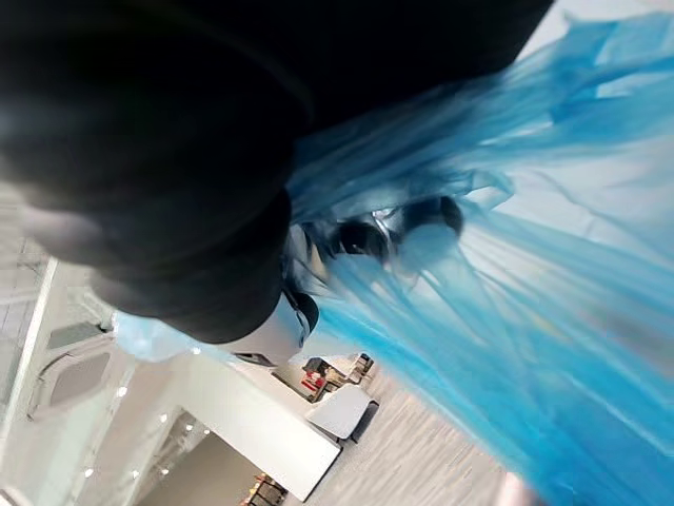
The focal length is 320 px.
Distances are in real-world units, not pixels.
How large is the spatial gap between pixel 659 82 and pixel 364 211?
14.7 centimetres

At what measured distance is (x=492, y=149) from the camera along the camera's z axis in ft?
0.349

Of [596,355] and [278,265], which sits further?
[596,355]

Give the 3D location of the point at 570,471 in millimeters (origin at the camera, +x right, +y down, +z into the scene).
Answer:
(83, 70, 108)

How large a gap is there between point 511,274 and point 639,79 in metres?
0.102

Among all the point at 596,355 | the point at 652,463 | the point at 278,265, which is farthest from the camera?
the point at 596,355

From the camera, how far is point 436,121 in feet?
0.258

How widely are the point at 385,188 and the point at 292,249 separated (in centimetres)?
4.7

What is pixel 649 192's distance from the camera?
142 millimetres

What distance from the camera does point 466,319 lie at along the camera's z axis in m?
0.145

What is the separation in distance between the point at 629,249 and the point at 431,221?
0.117 meters

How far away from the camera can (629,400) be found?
0.397ft

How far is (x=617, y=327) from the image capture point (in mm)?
147

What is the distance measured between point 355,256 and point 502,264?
2.75 inches

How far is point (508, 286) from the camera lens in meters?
0.149

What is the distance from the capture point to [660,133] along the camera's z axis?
0.123 metres

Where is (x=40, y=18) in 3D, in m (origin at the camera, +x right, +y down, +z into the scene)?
(-0.033, -0.029, 0.035)

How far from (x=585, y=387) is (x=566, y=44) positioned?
13.9cm

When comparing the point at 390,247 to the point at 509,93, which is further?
the point at 390,247

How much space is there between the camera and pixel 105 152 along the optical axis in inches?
1.69

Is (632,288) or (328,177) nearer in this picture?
(328,177)

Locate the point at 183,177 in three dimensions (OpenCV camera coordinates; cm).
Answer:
(-2.1, -1.3, 4.7)

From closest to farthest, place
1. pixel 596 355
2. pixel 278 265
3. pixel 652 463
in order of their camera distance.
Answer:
pixel 278 265 < pixel 652 463 < pixel 596 355
